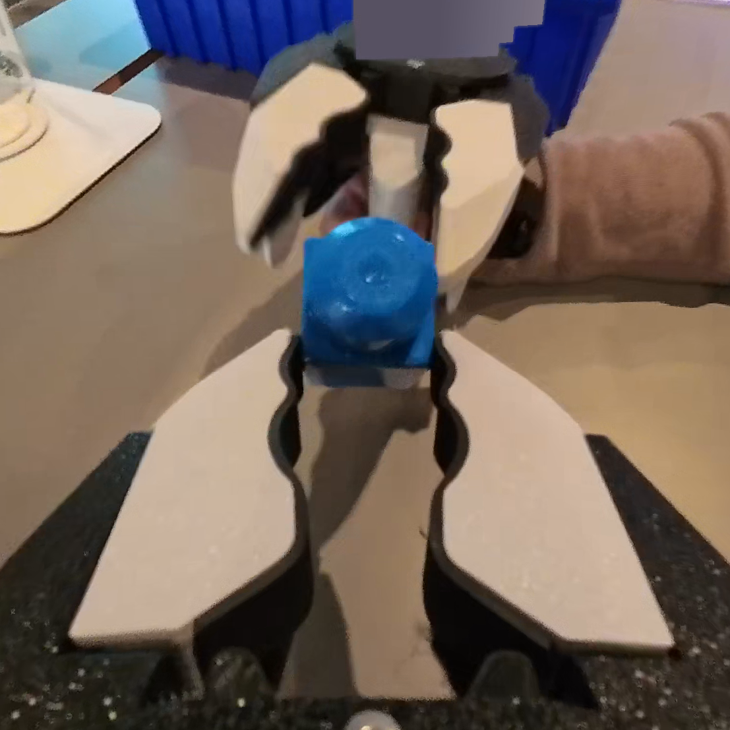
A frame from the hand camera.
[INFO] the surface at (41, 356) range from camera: 293 mm
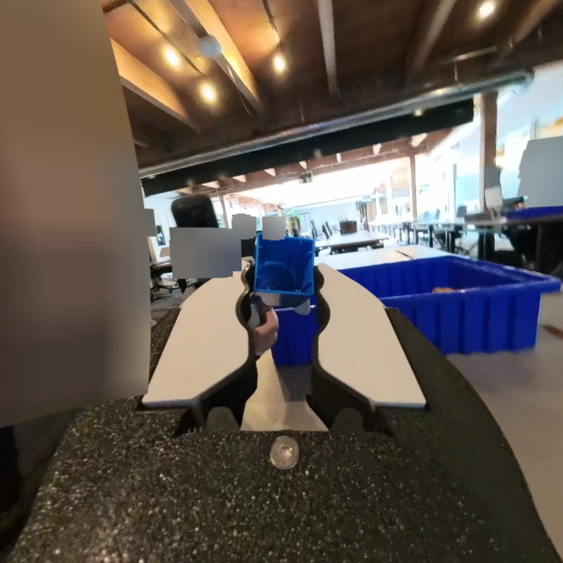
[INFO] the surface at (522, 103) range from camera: 4766 mm
